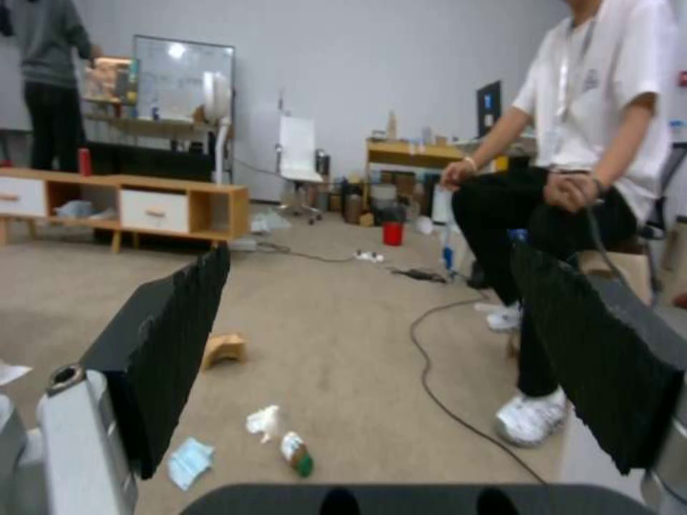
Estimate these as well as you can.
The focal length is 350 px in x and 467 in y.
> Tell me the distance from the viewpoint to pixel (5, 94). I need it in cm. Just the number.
359.3
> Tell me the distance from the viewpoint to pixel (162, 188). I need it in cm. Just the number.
223.5
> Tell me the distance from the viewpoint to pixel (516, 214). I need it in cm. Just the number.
128.1
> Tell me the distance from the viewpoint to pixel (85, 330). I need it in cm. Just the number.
140.1
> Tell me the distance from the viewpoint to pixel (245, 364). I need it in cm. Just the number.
129.0
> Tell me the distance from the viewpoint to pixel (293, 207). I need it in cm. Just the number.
425.3
